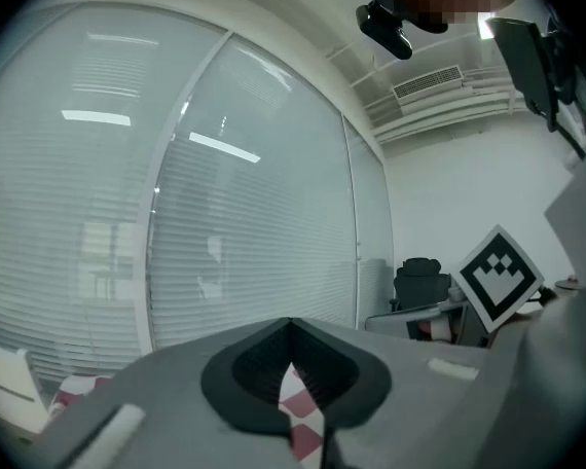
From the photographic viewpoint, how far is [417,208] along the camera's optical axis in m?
1.616

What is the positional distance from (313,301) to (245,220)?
0.460 meters

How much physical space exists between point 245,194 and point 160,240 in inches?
11.39

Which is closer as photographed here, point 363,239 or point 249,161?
point 249,161

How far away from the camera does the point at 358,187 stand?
3.651 feet

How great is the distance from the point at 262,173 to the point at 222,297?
0.450m

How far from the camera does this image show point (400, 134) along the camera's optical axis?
1.598 m

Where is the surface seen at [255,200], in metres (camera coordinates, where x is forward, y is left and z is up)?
(0.524, 0.130, 0.120)

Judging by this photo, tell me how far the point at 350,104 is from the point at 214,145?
1.711 m

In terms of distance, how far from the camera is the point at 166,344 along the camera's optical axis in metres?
0.282

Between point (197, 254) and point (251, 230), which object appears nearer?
point (197, 254)

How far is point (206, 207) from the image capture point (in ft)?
1.348

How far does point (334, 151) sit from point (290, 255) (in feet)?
2.514

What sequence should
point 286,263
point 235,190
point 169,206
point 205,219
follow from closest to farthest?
point 169,206 → point 205,219 → point 235,190 → point 286,263

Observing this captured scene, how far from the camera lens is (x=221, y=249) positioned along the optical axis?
0.430 metres

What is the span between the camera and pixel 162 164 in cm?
32.8

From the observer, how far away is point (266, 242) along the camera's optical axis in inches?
21.12

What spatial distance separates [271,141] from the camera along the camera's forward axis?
1.965ft

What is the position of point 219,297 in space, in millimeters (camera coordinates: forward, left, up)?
(406, 214, -185)

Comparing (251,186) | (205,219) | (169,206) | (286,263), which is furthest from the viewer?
(286,263)

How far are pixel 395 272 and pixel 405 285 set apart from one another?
709 mm

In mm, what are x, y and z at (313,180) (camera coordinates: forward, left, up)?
(745, -100, 268)

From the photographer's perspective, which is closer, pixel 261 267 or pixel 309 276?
pixel 261 267
